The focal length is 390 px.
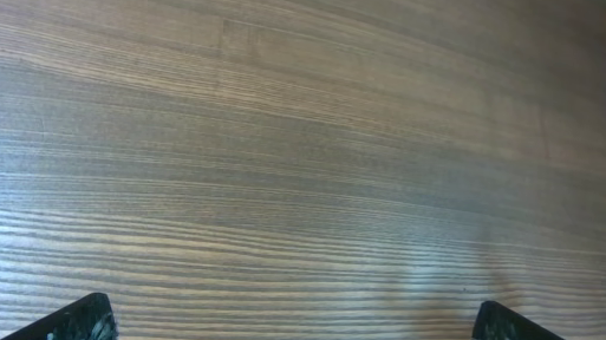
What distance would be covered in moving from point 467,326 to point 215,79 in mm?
368

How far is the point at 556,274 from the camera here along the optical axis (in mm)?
482

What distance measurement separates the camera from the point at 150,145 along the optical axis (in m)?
0.336

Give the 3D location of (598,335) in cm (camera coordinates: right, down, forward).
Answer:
(37.2, 20.9, 47.5)

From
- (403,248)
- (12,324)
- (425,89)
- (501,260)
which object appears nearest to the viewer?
(12,324)

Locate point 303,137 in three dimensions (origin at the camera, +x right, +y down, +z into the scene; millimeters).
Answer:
(0, -34, 400)

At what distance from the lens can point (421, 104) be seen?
1.584 feet

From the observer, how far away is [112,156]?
0.321m

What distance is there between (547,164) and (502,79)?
13.8 centimetres

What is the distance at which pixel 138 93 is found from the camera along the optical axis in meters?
0.347

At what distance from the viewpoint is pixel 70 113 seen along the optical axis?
1.046ft

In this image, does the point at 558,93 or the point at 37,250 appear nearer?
the point at 37,250

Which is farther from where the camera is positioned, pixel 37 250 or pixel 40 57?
pixel 40 57

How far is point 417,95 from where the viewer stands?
0.486 m

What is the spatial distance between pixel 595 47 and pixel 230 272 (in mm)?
778

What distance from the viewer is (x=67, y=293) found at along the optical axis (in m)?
0.277

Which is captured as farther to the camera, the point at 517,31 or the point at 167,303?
the point at 517,31

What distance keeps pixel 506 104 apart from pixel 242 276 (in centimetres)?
44.8

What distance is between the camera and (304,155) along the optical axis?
15.51 inches

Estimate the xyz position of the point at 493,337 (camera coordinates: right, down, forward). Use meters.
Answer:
(0.044, 0.038, 0.087)

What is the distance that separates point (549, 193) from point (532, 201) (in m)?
0.042

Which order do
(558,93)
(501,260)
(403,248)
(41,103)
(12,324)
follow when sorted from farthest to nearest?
(558,93), (501,260), (403,248), (41,103), (12,324)

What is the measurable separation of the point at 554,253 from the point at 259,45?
1.482 ft
